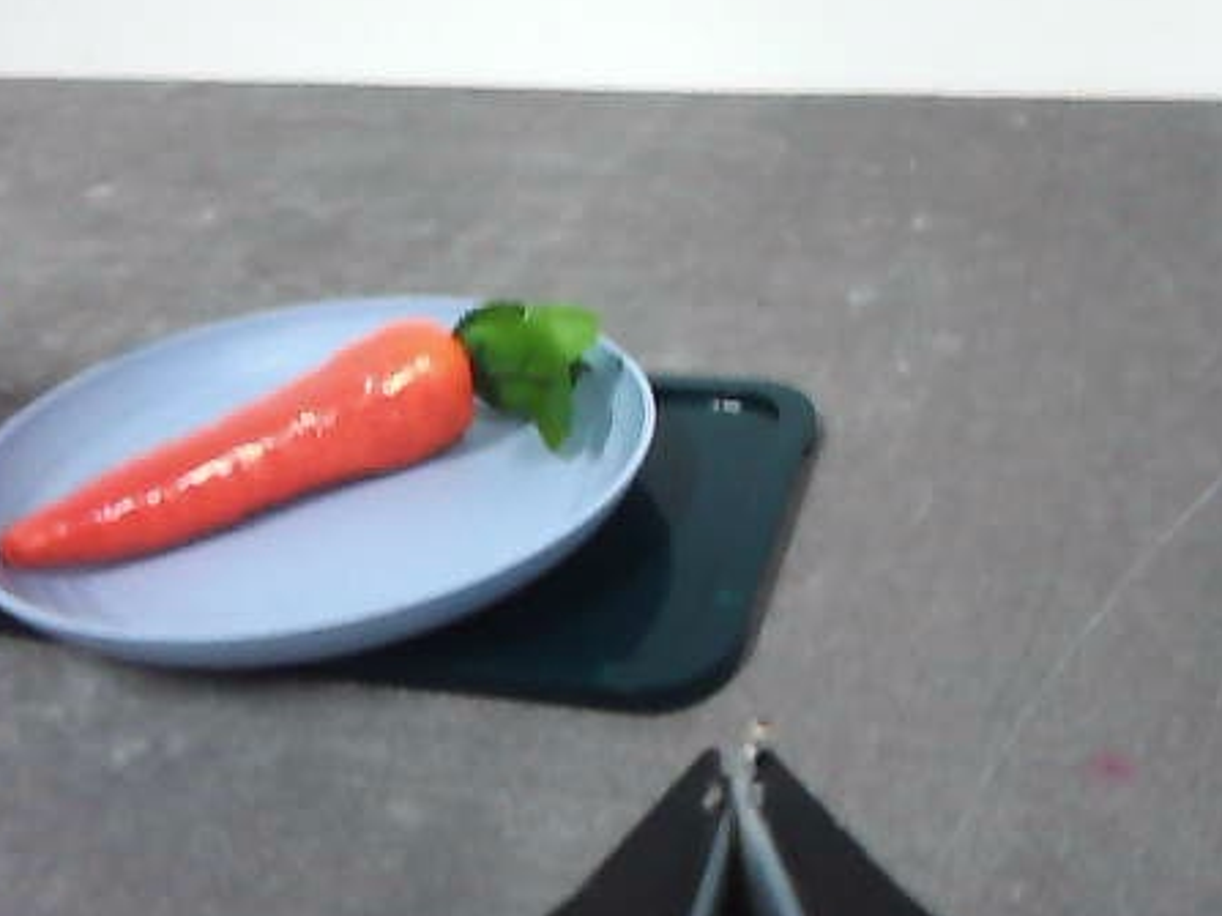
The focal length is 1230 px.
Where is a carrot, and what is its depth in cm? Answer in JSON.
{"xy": [389, 403], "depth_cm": 37.5}
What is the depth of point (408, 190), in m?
0.631
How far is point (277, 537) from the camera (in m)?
0.366
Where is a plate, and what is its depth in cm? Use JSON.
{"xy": [370, 561], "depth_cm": 35.6}
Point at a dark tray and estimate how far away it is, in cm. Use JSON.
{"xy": [643, 622], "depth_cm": 33.3}
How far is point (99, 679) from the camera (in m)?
0.332
